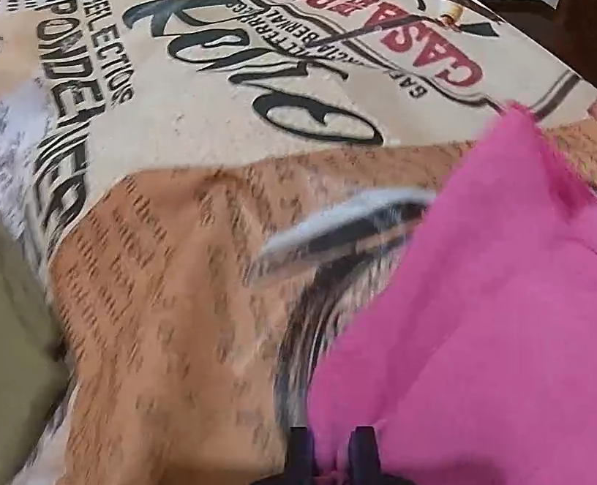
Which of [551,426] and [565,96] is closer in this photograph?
[551,426]

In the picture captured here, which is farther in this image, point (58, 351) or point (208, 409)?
point (58, 351)

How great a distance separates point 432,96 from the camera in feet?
0.836

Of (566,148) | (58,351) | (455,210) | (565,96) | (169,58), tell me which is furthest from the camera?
(169,58)

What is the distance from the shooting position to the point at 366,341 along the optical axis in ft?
0.413

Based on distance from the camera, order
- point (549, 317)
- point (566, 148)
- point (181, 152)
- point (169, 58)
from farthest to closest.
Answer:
point (169, 58), point (566, 148), point (181, 152), point (549, 317)

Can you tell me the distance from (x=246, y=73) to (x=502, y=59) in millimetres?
181

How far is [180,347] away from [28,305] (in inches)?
4.07

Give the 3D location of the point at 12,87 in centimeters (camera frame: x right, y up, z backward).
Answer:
(-23.0, 13.8, -29.8)

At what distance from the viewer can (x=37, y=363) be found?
0.159 metres

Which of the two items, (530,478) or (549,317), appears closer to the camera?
(530,478)

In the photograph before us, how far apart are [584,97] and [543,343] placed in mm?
239

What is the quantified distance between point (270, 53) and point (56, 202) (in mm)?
161

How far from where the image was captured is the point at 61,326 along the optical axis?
167mm

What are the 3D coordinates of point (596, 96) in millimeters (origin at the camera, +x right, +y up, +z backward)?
(206, 116, -259)

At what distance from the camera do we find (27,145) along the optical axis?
283mm

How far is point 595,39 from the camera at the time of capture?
5.210ft

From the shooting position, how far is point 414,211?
0.537 ft

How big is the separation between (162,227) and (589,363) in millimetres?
147

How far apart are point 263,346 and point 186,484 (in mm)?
47

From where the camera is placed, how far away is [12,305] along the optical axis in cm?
18.1

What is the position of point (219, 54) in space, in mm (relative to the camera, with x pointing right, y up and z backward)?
(-55, 130, -286)

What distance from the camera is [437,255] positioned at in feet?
0.444
